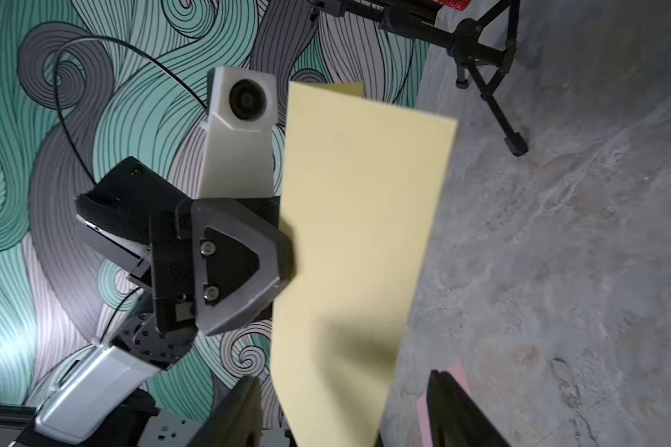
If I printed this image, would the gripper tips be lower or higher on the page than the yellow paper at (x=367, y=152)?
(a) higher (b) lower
(b)
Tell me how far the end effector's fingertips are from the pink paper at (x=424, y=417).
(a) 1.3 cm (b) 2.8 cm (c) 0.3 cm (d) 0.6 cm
(b)
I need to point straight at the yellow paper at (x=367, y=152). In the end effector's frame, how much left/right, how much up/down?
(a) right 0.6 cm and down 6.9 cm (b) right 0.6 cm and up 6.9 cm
(b)
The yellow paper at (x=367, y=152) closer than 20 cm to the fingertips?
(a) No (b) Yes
(b)
